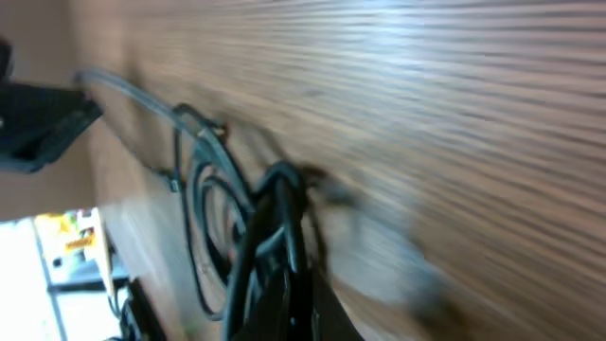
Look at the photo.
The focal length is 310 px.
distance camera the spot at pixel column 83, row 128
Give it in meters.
approximately 0.294 m
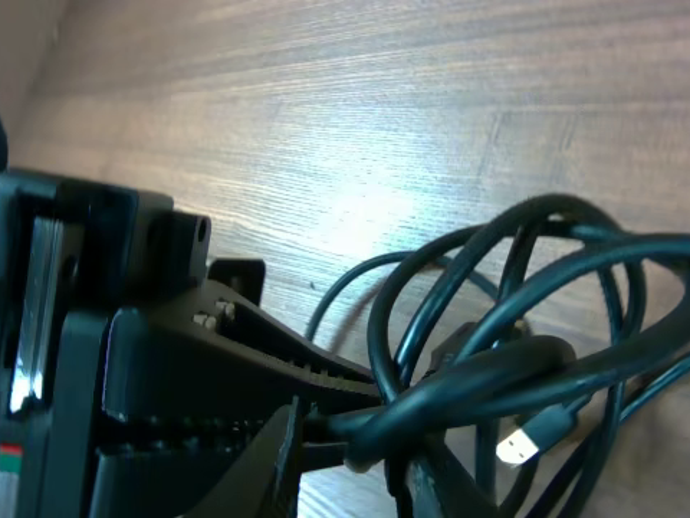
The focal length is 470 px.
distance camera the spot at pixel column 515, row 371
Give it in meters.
approximately 0.086 m
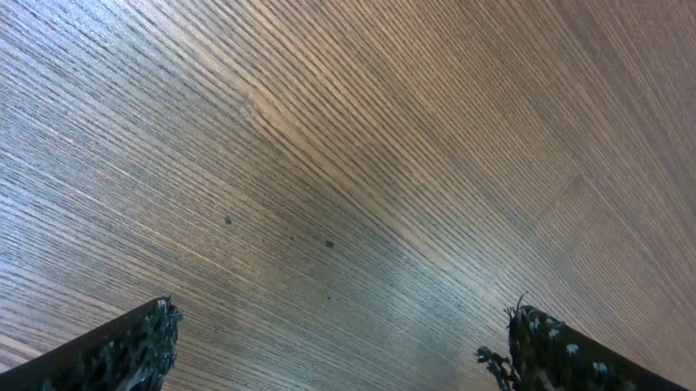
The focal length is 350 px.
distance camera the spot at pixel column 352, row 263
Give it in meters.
approximately 0.172 m
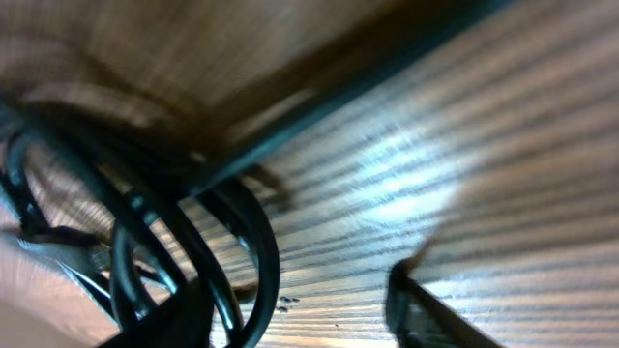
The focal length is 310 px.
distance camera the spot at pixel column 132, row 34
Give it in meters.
approximately 0.065 m
